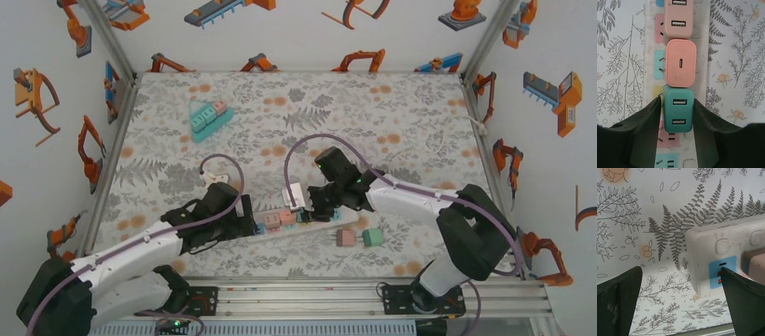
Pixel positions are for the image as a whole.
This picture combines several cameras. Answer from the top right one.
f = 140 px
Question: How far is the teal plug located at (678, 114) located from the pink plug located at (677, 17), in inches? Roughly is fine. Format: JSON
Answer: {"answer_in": 3}

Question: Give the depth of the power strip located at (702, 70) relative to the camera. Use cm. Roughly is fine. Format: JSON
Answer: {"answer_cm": 17}

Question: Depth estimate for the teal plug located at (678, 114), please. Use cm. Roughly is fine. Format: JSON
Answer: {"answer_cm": 12}

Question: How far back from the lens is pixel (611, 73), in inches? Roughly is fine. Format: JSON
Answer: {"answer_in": 7}

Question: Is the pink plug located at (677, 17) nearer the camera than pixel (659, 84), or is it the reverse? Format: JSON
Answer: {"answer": "pink plug located at (677, 17)"}

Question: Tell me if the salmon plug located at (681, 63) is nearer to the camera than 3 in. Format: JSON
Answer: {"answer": false}

